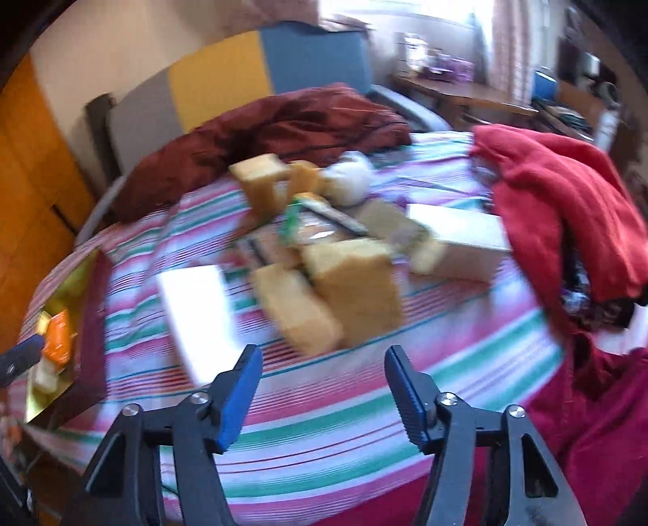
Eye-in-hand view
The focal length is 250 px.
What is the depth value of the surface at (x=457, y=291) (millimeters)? 220mm.
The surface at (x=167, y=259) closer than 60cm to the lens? Yes.
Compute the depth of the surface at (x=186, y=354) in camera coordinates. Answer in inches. 6.4in.
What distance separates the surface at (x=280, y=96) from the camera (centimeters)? 36.5cm.
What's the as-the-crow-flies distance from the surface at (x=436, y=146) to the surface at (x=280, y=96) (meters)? 0.313m.
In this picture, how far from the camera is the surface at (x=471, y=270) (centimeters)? 21.4cm.
